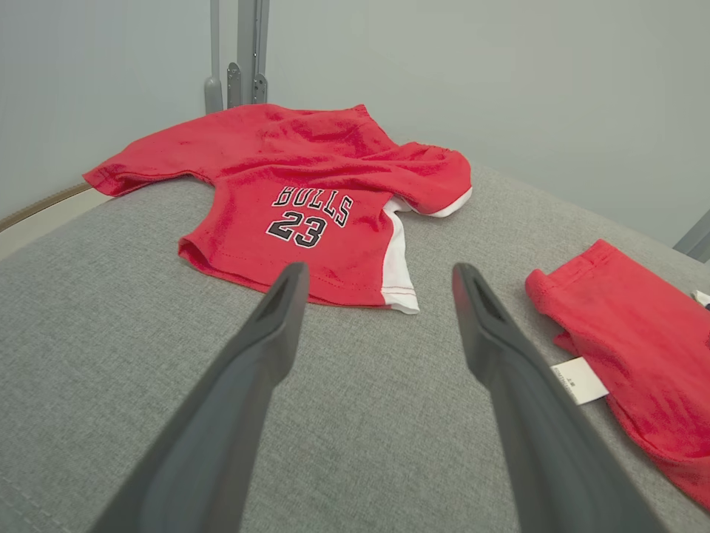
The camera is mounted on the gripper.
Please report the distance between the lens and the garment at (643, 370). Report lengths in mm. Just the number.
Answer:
204
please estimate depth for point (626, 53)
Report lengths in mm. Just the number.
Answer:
545
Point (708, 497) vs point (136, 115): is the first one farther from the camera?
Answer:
Nope
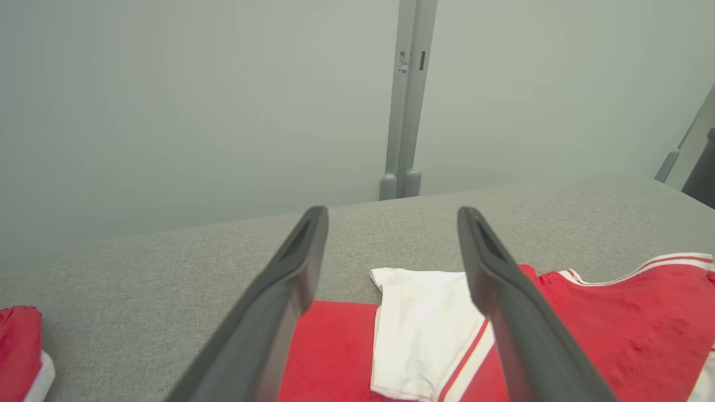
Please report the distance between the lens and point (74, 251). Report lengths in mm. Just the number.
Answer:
356
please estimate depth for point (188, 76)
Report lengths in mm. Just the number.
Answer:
545
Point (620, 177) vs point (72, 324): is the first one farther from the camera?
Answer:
Yep
